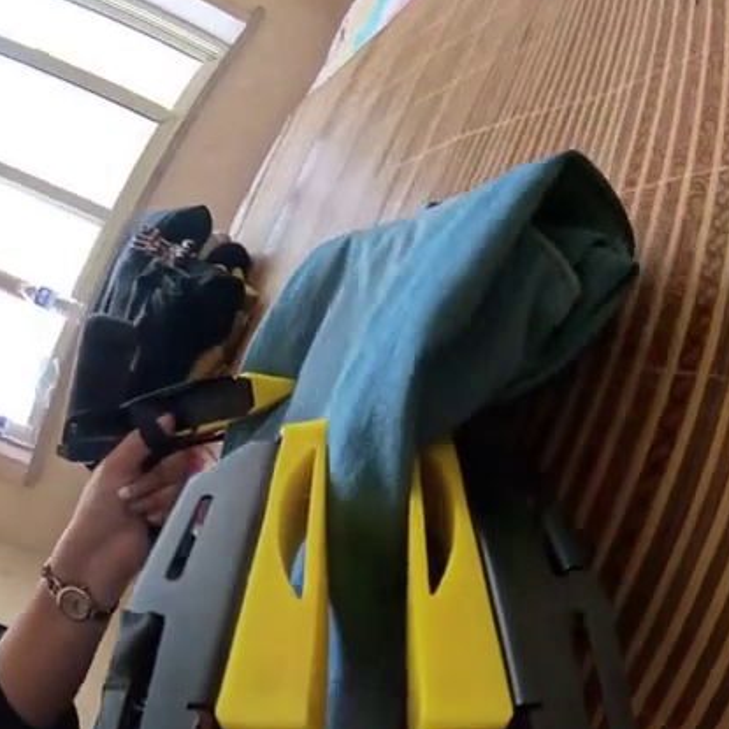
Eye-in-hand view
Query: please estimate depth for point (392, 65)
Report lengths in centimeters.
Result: Along the camera's viewing axis, point (392, 65) is 63.3 centimeters out.
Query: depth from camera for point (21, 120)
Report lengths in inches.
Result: From the lens, point (21, 120) is about 58.7 inches away.
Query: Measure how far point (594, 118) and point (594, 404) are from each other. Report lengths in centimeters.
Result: Straight-line distance, point (594, 118) to point (594, 404): 16.8 centimeters.
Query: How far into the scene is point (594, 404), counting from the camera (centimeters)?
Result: The camera is separated from point (594, 404) by 16.7 centimeters.
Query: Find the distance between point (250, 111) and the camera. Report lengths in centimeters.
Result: Point (250, 111) lies at roughly 165.7 centimeters from the camera.
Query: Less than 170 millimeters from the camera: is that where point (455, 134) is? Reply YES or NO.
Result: NO
